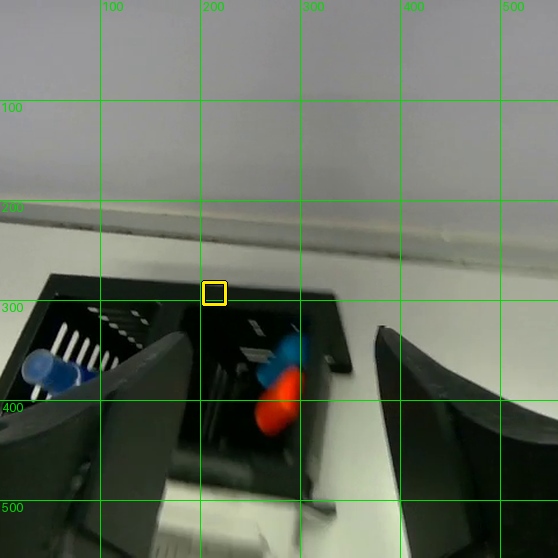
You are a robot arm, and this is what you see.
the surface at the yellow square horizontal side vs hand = left
